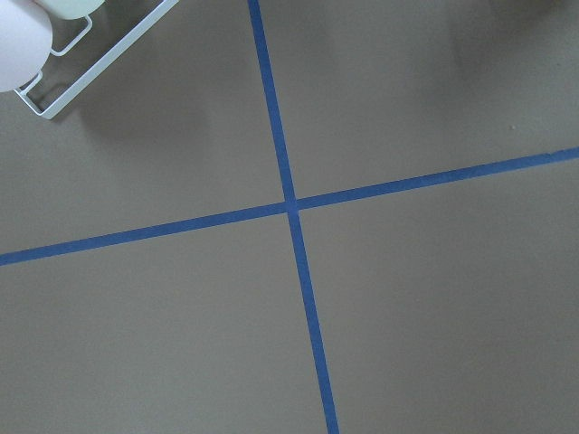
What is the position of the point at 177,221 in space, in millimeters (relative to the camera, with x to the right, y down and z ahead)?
(-100, 1, 377)

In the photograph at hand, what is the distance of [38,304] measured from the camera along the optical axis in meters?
0.380

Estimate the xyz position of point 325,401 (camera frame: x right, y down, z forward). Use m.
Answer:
(0.031, 0.160, 0.370)

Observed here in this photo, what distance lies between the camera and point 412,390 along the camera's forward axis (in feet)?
1.206

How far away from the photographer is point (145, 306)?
0.376 meters

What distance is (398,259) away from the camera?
0.370m

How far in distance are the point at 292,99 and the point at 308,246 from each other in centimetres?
13.2

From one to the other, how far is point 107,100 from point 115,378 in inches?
9.85

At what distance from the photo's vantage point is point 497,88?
370mm

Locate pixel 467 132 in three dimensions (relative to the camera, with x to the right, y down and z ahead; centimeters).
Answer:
(15.6, -7.7, 37.1)

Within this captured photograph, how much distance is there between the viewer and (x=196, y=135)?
0.378 meters

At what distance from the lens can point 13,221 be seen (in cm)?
38.2

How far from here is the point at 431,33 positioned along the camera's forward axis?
373mm

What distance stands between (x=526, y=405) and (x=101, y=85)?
18.56 inches

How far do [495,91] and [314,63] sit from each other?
0.161 metres

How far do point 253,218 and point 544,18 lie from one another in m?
0.312

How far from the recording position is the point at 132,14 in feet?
1.242

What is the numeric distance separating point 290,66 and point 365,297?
21.6 cm
